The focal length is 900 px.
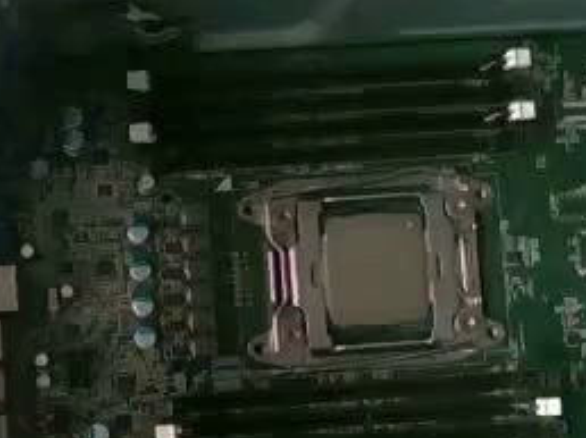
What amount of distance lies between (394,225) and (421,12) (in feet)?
0.264

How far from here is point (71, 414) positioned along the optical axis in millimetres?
339

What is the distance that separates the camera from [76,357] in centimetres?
34.1

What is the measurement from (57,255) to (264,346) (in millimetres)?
89

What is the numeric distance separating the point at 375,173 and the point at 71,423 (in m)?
0.156

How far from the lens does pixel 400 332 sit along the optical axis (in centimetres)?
36.1

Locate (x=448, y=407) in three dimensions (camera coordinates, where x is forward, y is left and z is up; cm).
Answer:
(36.3, -6.1, -7.5)

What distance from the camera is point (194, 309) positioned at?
0.348 metres

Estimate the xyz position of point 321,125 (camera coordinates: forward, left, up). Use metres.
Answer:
(0.370, -0.010, 0.037)

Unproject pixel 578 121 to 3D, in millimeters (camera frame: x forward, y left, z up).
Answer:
(389, -114, 38)

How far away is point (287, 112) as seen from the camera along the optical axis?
369 mm

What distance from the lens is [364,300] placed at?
35.8 cm

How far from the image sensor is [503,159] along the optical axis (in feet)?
1.253

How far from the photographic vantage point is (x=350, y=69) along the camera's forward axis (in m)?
0.375

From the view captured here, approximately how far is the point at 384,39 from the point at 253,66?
0.054 m

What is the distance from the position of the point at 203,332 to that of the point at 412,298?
0.272 ft

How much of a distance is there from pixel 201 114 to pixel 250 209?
1.69 inches

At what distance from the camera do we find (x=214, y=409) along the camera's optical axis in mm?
347
